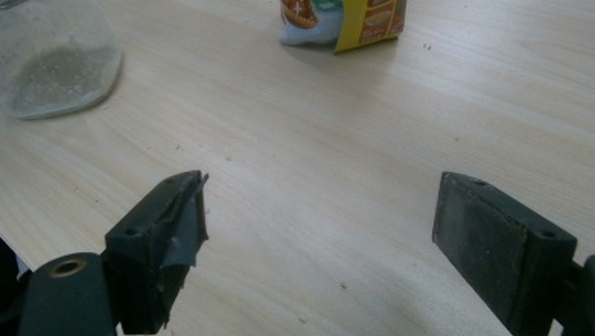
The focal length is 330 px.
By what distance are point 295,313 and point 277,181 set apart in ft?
0.201

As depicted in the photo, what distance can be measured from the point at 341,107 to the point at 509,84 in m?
0.094

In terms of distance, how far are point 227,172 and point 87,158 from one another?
8.4cm

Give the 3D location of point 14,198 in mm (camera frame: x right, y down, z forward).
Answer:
(-151, 16, 171)

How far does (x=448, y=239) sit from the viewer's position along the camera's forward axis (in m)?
0.094

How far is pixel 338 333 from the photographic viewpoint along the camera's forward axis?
12.1cm

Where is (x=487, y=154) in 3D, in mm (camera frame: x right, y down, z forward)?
(92, -7, 162)

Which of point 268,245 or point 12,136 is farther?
point 12,136

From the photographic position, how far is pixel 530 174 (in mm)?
153

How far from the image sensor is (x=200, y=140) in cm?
18.1

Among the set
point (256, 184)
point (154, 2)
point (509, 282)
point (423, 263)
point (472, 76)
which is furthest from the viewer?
point (154, 2)

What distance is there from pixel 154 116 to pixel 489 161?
18.3cm

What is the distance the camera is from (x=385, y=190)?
0.154 meters

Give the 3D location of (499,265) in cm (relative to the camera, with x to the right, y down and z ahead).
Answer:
(4.5, 2.2, 7.5)

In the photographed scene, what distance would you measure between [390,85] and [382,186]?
0.226ft

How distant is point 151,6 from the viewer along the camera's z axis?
0.893 feet

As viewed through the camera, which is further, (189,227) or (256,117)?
(256,117)

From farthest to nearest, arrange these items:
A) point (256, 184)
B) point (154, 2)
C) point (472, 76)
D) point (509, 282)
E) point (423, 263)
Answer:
1. point (154, 2)
2. point (472, 76)
3. point (256, 184)
4. point (423, 263)
5. point (509, 282)

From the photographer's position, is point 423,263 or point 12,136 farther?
point 12,136

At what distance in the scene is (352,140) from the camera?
172mm

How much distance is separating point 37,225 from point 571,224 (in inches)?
9.55

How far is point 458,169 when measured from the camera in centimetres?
15.8

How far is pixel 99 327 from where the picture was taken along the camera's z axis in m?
0.045
